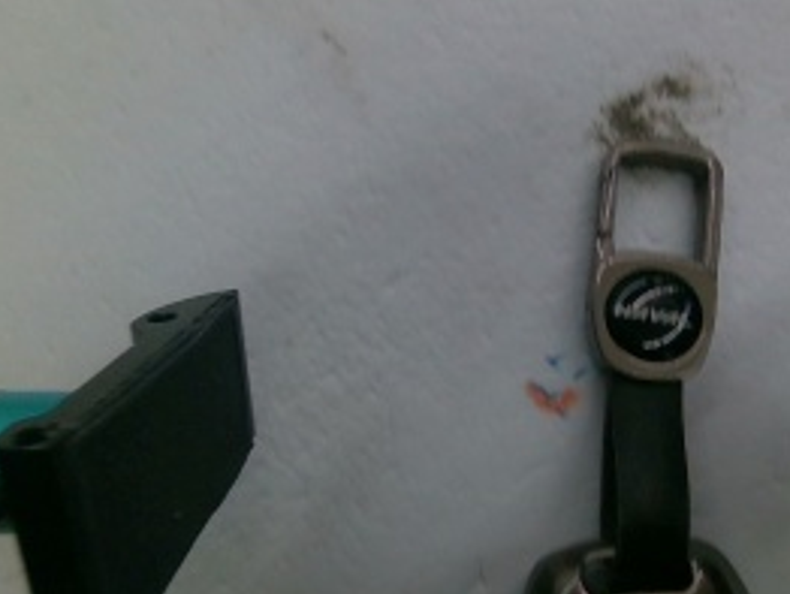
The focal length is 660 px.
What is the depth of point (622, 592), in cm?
9.6
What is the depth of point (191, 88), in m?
0.130
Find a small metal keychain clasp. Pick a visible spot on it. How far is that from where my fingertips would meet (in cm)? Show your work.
Where the fingertips would meet: at (535, 330), depth ~ 11.4 cm
Small metal keychain clasp: at (655, 290), depth ~ 11.1 cm
Forward = object depth - fingertip depth = 11.1 - 11.4 = -0.3 cm
Right of the fingertips ~ 2.0 cm
Down from the fingertips ~ -0.7 cm
Straight-line distance = sqrt(forward**2 + right**2 + down**2) = sqrt((-0.3)**2 + 2.0**2 + (-0.7)**2) = 2.1 cm
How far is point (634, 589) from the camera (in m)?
0.096
